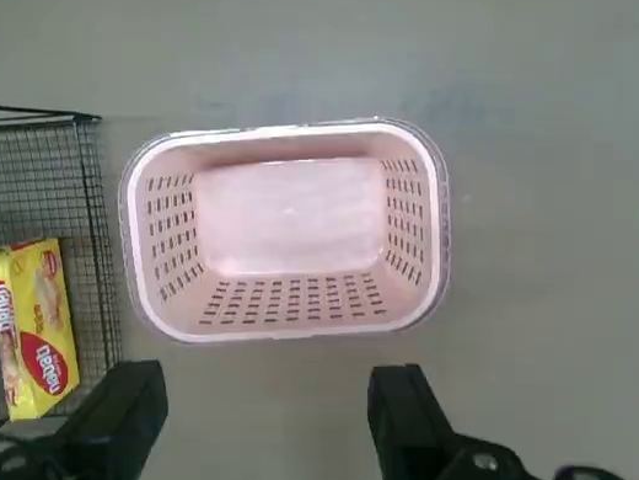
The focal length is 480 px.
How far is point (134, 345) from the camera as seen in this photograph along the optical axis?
2.060 feet

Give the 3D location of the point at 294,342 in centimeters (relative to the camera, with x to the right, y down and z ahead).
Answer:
(-3.4, 13.5, 63.2)

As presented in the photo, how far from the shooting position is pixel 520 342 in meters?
0.636

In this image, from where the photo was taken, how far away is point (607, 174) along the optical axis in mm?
601

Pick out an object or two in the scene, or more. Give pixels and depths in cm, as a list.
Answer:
- yellow snack box [32, 323]: 54.6 cm
- pink basket [285, 233]: 60.2 cm

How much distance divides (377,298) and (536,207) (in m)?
0.251

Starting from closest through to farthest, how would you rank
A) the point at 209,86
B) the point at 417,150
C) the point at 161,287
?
the point at 417,150, the point at 161,287, the point at 209,86

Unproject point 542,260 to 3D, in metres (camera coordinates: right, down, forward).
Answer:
(0.285, 0.026, 0.618)

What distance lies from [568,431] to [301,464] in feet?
1.193

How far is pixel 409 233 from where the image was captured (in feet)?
1.661

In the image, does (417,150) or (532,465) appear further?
(532,465)

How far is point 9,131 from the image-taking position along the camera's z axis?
0.579 metres

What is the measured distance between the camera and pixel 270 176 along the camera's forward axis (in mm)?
590

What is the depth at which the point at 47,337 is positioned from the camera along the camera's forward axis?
570 mm

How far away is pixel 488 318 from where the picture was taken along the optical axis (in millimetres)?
629

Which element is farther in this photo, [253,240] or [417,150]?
[253,240]

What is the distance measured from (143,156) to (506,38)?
1.468 ft

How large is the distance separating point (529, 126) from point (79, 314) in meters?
0.625
